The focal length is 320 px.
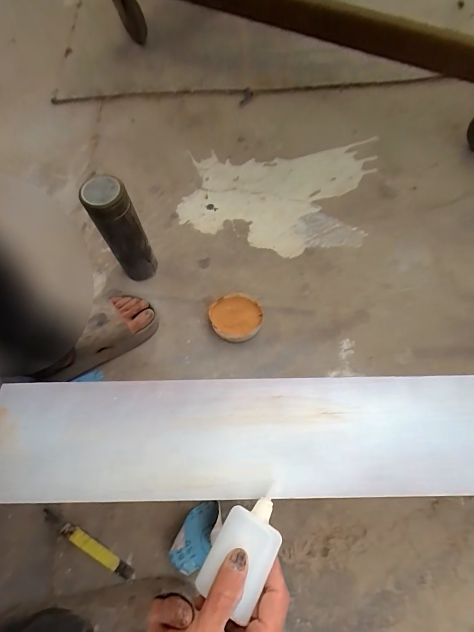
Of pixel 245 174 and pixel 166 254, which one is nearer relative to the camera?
pixel 166 254

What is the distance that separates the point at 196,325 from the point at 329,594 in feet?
1.501

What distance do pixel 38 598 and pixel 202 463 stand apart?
0.351m

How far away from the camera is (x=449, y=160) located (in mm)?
732

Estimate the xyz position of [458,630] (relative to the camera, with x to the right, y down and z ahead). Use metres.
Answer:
(0.296, 0.421, 0.422)

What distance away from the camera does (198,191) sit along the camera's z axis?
75.0cm

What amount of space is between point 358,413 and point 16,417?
1.245ft

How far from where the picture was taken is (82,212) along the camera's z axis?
73.4cm

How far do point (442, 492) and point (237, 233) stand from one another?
569 mm

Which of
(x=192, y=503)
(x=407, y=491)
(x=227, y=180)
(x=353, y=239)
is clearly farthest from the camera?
(x=227, y=180)

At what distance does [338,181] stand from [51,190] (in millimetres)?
716

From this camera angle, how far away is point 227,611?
0.236m

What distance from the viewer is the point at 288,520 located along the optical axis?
0.474 m

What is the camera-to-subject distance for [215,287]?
2.106 feet

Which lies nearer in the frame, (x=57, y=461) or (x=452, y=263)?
(x=57, y=461)

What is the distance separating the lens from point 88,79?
115.2 cm

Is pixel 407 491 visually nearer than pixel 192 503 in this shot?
Yes

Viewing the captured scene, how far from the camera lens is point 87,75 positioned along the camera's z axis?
1.147 metres

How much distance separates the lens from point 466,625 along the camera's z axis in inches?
16.66

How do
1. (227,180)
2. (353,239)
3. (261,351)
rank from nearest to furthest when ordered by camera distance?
(261,351) < (353,239) < (227,180)

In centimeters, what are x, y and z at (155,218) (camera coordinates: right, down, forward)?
(-18.7, -22.2, 72.1)

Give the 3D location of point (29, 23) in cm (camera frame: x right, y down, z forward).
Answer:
(-69.0, -97.2, 104.8)

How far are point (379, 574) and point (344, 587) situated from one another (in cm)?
5.3
